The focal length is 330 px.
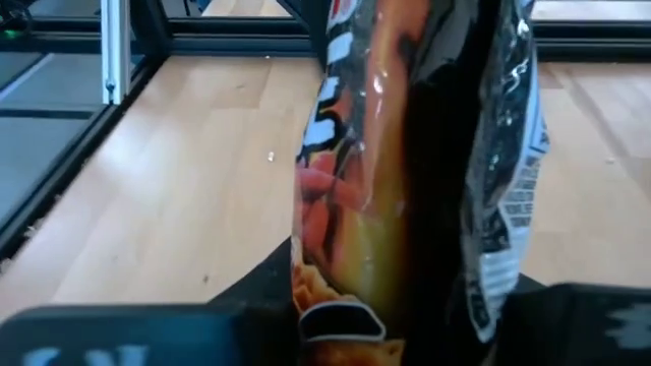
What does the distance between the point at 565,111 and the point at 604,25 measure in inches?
6.91

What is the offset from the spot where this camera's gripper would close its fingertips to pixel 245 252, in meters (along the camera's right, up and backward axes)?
(-0.066, -0.031, -0.123)

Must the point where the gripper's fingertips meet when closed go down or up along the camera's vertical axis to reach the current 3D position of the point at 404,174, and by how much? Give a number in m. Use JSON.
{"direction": "up", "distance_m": 0.020}

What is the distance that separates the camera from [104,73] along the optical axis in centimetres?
34.9

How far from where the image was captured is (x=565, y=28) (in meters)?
0.404

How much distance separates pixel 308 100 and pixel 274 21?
15.5 cm

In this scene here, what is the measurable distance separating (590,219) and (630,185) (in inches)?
2.25

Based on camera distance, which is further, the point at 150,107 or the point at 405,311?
the point at 150,107

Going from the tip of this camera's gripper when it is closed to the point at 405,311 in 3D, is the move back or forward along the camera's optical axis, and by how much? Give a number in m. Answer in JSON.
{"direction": "back", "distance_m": 0.049}

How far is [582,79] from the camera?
365 millimetres

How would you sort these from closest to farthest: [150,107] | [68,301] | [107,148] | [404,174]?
[404,174]
[68,301]
[107,148]
[150,107]

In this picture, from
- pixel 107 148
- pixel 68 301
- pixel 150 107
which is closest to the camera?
pixel 68 301

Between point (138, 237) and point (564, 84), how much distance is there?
438mm

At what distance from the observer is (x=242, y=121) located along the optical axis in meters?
0.329

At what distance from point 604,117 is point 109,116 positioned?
0.492m

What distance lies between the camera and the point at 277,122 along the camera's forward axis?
0.326 meters

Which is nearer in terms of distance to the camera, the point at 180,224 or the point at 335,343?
the point at 335,343

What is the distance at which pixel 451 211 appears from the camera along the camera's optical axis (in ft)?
0.197

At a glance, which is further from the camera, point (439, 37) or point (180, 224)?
point (180, 224)

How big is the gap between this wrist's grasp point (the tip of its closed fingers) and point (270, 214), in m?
0.153

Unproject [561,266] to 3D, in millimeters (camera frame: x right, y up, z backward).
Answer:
(158, -57, -220)

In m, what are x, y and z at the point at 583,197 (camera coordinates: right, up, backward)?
(0.202, -0.013, -0.258)

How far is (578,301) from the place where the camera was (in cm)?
4.2

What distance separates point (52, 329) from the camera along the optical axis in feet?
0.116

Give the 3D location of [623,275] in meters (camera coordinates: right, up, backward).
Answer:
(0.195, -0.061, -0.215)

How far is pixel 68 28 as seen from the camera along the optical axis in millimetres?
420
